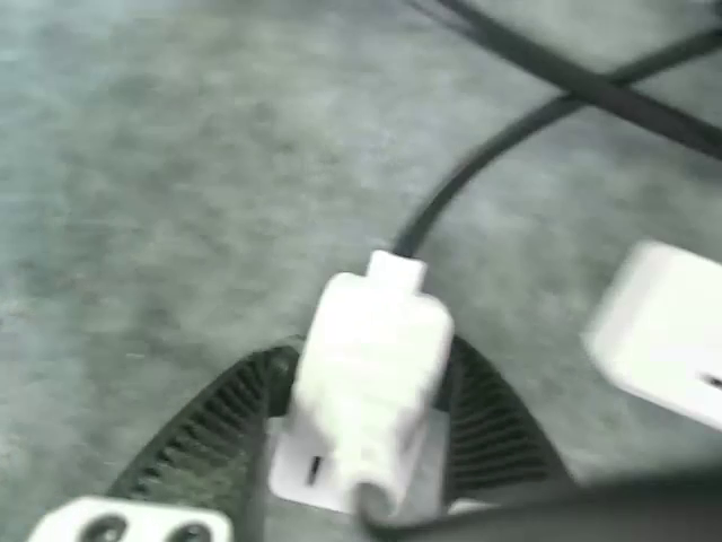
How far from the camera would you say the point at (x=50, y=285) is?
13.2 cm
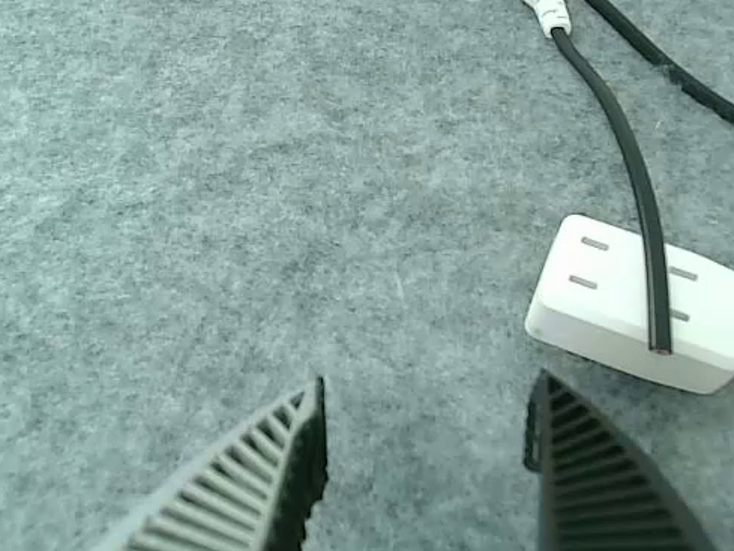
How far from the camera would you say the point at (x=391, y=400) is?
17.8 cm
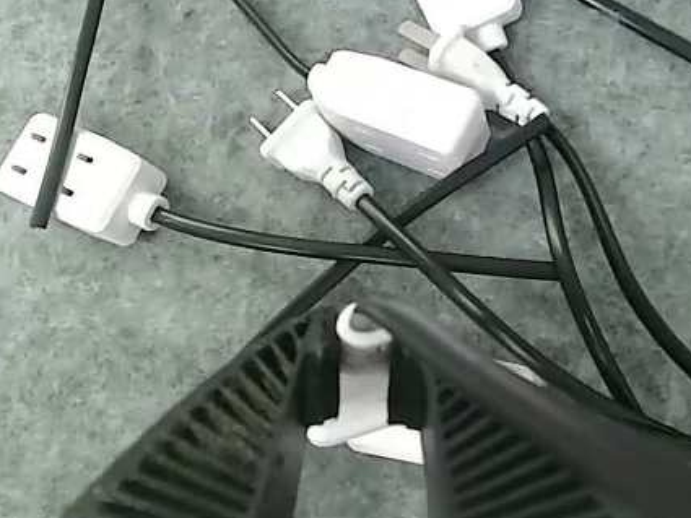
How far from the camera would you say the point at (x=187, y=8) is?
26.8 cm
